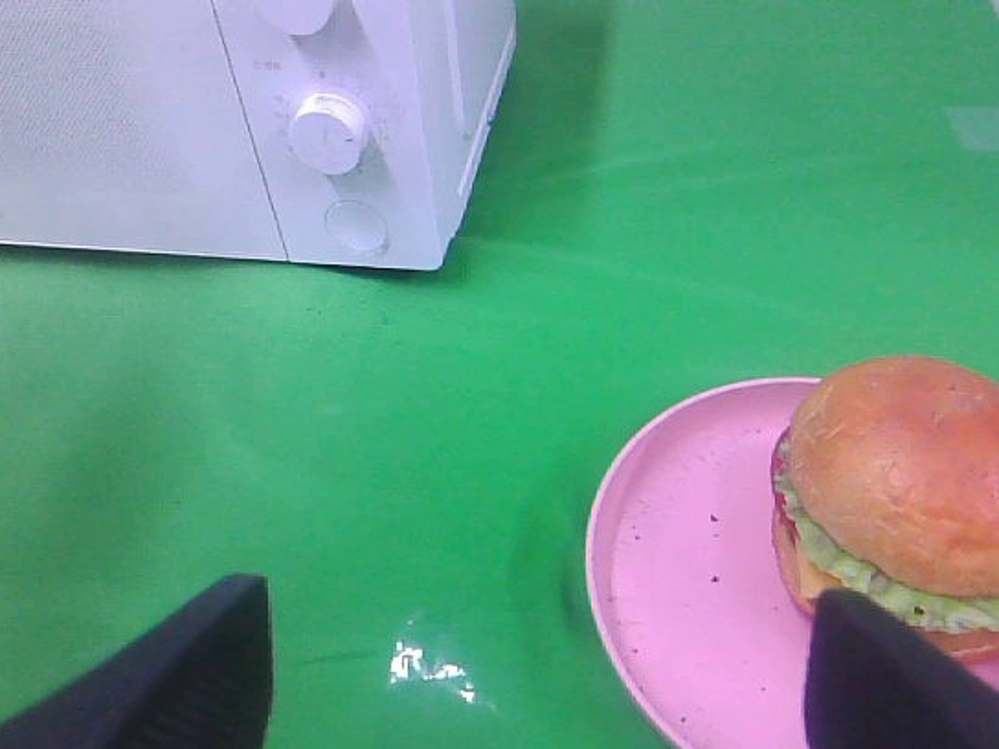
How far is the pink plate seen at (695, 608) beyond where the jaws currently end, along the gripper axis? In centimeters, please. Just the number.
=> 25.4
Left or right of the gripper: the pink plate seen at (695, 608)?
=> right
